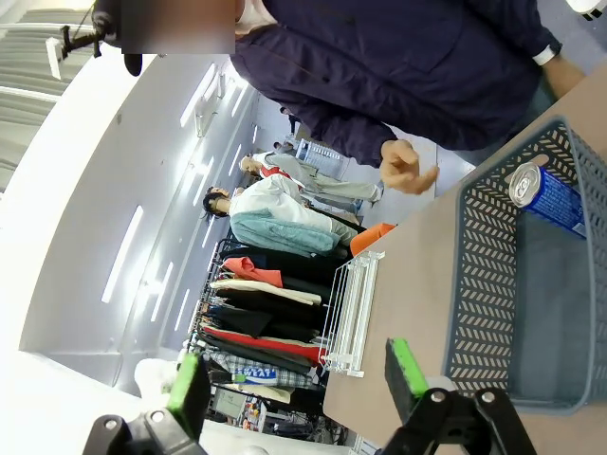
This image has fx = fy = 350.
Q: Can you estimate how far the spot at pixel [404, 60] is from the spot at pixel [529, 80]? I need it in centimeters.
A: roughly 26.3 cm
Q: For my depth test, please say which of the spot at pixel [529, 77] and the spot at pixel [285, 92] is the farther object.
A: the spot at pixel [285, 92]
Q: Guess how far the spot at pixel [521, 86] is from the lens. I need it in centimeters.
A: roughly 52.5 cm
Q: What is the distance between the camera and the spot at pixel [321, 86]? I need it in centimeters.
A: roughly 62.1 cm
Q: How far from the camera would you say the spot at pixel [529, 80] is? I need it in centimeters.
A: roughly 51.4 cm
